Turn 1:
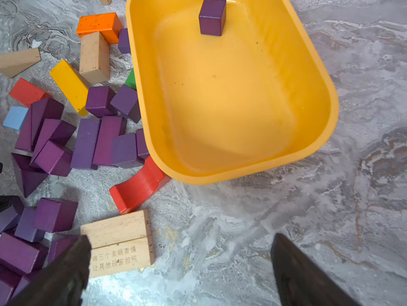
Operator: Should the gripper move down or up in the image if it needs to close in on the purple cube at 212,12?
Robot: up
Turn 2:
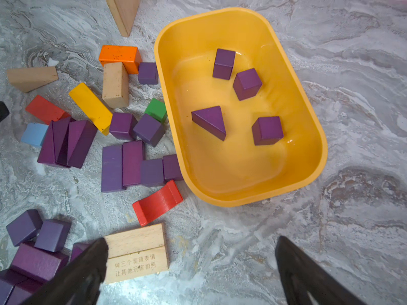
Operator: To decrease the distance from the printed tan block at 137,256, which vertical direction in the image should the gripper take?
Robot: down
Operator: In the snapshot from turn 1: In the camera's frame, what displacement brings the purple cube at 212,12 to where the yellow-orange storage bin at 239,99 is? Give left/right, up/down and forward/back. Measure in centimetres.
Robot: right: 3.0, then down: 10.2, then back: 1.0
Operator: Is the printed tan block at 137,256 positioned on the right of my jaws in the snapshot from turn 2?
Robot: No.
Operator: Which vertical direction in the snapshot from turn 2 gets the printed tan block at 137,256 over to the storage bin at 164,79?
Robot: up
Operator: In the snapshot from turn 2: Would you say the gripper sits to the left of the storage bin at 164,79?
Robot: No.
